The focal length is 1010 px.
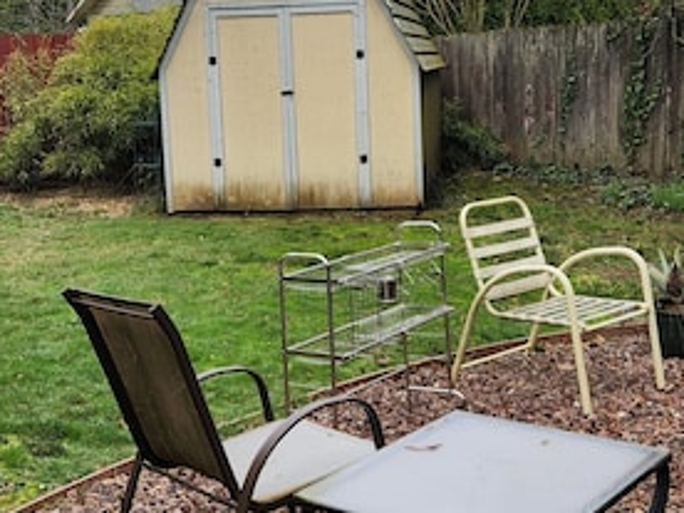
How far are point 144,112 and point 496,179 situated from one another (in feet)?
12.7

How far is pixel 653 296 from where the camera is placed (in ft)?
15.0

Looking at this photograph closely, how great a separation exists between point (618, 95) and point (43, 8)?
1074cm

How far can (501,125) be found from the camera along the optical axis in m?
11.6

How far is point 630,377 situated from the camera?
445 cm

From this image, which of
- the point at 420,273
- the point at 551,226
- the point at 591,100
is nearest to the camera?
the point at 420,273

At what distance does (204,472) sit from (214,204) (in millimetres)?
7388

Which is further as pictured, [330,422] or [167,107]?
[167,107]

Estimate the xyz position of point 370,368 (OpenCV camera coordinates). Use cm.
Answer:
(14, 52, 478)

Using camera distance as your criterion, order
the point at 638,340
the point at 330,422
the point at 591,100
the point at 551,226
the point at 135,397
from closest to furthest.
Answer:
the point at 135,397 < the point at 330,422 < the point at 638,340 < the point at 551,226 < the point at 591,100

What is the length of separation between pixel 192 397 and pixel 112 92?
8696 millimetres

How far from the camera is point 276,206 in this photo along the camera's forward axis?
965 centimetres

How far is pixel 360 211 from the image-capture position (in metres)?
9.57

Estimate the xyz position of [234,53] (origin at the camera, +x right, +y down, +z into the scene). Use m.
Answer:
(-1.01, -1.92, 9.37)

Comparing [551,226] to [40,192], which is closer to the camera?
[551,226]

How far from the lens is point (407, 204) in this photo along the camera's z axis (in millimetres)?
9469

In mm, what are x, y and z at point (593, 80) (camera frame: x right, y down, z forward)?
(2698, -1894, 10680)

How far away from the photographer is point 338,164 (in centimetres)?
947

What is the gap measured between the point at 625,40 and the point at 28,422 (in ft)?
26.6

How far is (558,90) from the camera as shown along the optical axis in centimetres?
1097

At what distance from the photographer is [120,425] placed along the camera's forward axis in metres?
4.07

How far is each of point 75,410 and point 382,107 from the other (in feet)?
18.5

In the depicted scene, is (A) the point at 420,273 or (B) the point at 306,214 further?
(B) the point at 306,214
